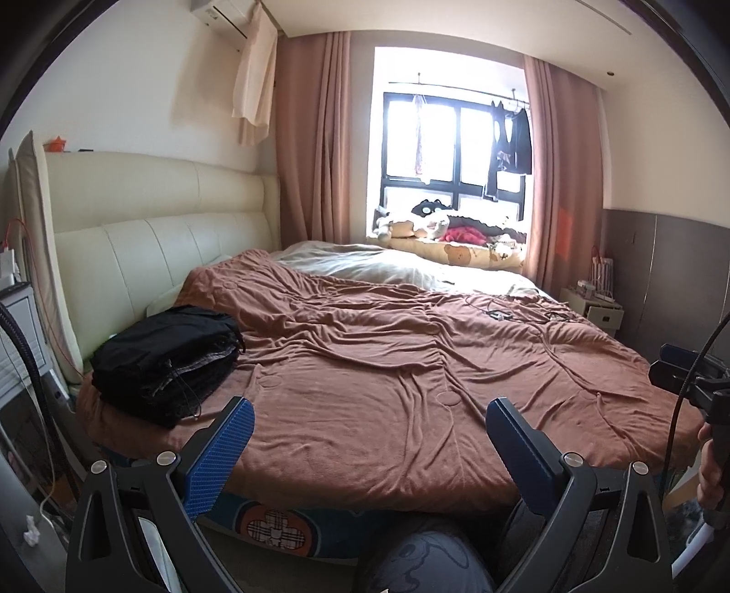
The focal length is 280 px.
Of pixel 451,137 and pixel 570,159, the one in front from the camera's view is pixel 570,159.
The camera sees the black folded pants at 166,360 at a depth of 35.6 centimeters.
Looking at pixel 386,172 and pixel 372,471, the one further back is pixel 386,172.
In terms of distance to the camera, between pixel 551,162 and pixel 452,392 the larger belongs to pixel 551,162.
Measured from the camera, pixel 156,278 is 74.4 centimeters away.
